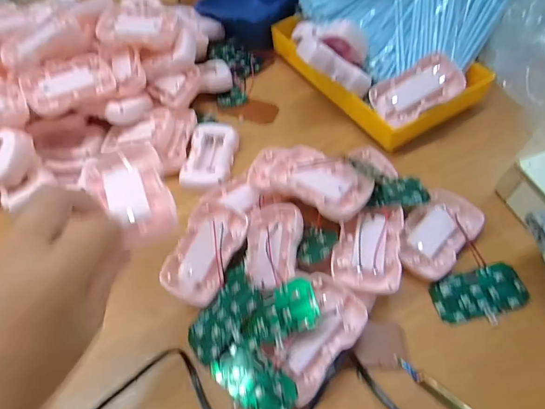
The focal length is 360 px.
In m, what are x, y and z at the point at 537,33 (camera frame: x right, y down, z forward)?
(0.309, -0.199, 0.420)

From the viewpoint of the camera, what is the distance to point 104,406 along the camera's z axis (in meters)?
0.27

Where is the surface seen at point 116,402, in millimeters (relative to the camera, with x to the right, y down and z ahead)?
(-119, 152, 275)

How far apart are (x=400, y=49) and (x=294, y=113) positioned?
139 mm

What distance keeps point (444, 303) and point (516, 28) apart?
34.5 centimetres

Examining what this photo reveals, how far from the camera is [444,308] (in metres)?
0.30

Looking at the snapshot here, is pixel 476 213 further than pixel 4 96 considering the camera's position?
No

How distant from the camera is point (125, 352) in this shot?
30.7cm

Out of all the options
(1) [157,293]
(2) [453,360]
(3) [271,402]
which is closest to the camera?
(3) [271,402]

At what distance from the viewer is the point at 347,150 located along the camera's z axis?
40.6 centimetres

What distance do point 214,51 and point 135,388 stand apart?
1.385 feet

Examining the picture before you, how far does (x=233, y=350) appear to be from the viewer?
0.28m

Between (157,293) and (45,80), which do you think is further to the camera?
(45,80)

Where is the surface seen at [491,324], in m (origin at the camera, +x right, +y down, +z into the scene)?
(0.178, 0.098, 0.293)

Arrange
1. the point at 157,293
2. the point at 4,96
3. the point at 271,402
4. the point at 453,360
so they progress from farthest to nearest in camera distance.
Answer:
the point at 4,96
the point at 157,293
the point at 453,360
the point at 271,402

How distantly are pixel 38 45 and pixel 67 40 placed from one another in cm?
3.1

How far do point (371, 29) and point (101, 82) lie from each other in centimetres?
31.7

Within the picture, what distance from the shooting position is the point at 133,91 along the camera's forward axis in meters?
0.40

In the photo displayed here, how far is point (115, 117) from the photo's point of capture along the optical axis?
1.328 feet

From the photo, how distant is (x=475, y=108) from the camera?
1.392ft

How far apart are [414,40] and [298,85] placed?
0.14 m

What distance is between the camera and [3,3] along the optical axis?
490 mm
